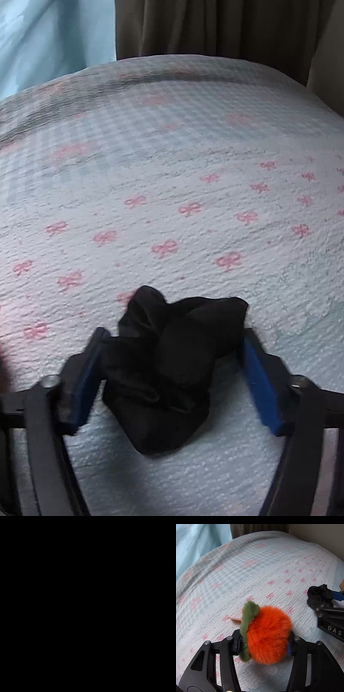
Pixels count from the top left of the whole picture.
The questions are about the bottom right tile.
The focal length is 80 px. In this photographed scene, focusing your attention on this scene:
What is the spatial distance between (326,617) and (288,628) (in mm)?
78

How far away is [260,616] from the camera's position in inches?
3.30

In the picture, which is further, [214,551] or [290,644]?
[214,551]

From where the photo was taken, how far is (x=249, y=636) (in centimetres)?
7.8

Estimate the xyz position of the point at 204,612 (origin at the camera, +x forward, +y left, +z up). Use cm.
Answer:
(15.0, 12.6, -1.1)

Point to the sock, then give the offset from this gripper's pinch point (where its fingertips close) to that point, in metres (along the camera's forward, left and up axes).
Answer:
(319, 593), offset (-0.014, -0.105, 0.053)

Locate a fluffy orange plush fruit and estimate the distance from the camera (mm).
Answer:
(267, 634), 75 mm

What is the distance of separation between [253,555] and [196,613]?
0.255m

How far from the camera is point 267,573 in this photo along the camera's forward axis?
0.185 meters

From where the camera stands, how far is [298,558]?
0.701 ft

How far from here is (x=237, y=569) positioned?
0.207m

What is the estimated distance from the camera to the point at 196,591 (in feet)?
0.621

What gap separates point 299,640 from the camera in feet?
0.235

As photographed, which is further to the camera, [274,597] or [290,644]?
[274,597]

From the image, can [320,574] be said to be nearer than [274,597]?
No

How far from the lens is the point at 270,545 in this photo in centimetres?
28.1

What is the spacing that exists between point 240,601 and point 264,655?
111mm

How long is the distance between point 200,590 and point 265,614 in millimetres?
222

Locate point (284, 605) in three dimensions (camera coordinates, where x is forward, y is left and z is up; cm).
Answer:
(14.1, -4.4, 0.5)
